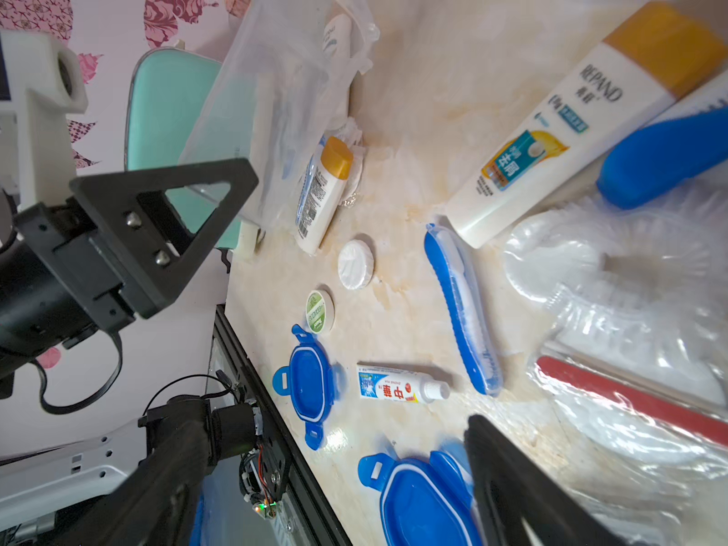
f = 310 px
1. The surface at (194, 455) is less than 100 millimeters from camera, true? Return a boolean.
True
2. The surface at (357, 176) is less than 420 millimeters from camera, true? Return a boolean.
True
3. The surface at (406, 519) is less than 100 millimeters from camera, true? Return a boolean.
False
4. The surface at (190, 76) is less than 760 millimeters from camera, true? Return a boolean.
True
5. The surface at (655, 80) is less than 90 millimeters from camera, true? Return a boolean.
False
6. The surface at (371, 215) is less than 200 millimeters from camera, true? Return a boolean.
False
